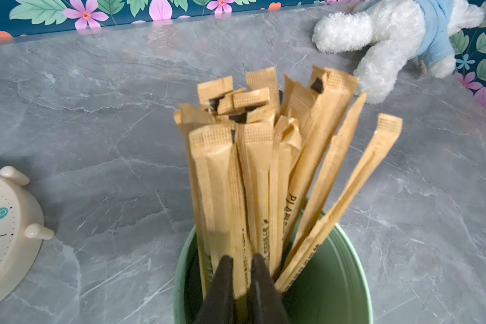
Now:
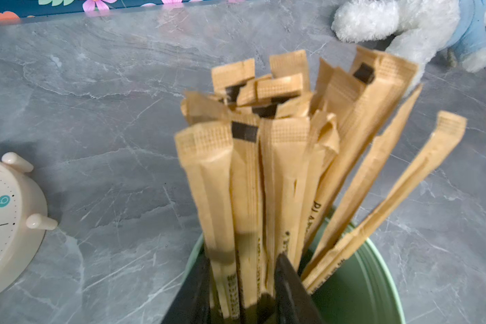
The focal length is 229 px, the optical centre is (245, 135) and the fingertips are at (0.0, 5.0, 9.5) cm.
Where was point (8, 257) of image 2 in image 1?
[7, 266]
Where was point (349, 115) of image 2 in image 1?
[308, 119]
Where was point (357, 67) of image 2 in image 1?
[313, 81]
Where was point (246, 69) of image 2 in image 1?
[225, 85]
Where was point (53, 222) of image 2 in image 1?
[50, 232]
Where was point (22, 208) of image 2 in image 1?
[20, 219]
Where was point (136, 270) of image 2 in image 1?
[132, 274]
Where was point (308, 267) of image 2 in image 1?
[290, 255]
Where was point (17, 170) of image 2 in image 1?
[14, 183]
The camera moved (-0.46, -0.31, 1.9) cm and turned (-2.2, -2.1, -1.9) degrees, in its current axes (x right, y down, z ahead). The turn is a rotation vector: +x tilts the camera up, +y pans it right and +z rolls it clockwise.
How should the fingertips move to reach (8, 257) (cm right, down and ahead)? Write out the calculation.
Match in image 1: (7, 266)
Lens distortion: small
Corrected for the turn = (7, 266) rotated by (2.2, 2.1, 1.9) degrees = (24, 243)
Parallax in x = 24 - 8 = 16 px
Pixels from centre = 24 - 245 = -221 px
Depth = (focal length * move right - pixels from centre * move ahead) / parallax = (229 * (-0.46) - (-221) * 1.9) / 16 = (-105.34 - (-419.9)) / 16 = 314.56 / 16 = 19.7 cm
Right of the camera ≈ -20.5 cm
Down from the camera ≈ 9.8 cm
Offset = (right, down, depth) - fingertips = (-20.5, 9.8, 19.7) - (0.0, 5.0, 9.5) = (-20.5, 4.8, 10.2) cm
Between the fingers? no
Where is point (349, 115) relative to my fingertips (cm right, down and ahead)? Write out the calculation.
Match in image 1: (308, 119)
Lens distortion: small
Corrected for the turn = (308, 119) rotated by (2.2, 2.1, 1.9) degrees = (318, 112)
Parallax in x = 318 - 349 = -31 px
Pixels from centre = 318 - 245 = 73 px
Depth = (focal length * move right - pixels from centre * move ahead) / parallax = (229 * (-0.46) - 73 * 1.9) / (-31) = (-105.34 - 138.7) / (-31) = -244.04 / (-31) = 7.9 cm
Right of the camera = (x - centre x) * depth / focal length = (349 - 245) * 7.9 / 229 = 3.6 cm
Down from the camera = (y - centre y) * depth / focal length = (115 - 135) * 7.9 / 229 = -0.7 cm
Offset = (right, down, depth) - fingertips = (3.6, -0.7, 7.9) - (0.0, 5.0, 9.5) = (3.6, -5.7, -1.6) cm
Between the fingers? no
